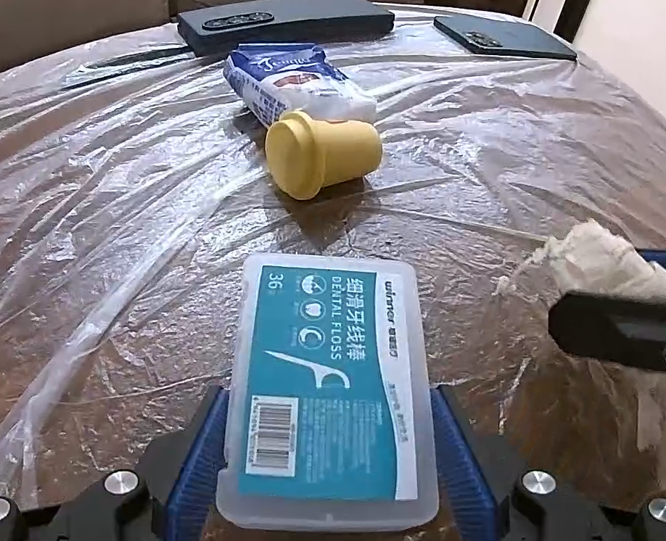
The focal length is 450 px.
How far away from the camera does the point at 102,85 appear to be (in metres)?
0.227

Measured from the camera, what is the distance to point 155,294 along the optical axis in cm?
14.3

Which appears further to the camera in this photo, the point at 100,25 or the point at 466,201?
the point at 100,25

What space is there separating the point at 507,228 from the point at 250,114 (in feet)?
0.439

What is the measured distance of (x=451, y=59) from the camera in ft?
0.940

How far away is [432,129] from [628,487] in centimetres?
18.8

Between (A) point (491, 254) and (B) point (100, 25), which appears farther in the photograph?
(B) point (100, 25)

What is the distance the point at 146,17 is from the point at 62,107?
4.172 ft

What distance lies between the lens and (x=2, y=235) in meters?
0.151

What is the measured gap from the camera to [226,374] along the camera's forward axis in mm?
129

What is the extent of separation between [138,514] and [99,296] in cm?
9.5

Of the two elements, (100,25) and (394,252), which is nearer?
(394,252)

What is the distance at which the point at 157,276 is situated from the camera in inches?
5.82

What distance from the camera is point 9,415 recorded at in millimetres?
109

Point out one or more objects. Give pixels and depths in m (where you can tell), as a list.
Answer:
- wad (600,262): 0.106 m
- clear plastic dental floss box (331,378)

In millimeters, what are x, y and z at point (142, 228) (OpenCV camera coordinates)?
(-73, -17, 161)

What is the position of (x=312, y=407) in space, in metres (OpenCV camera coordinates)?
(-0.005, 0.031, 0.099)

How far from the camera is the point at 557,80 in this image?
29.7 centimetres
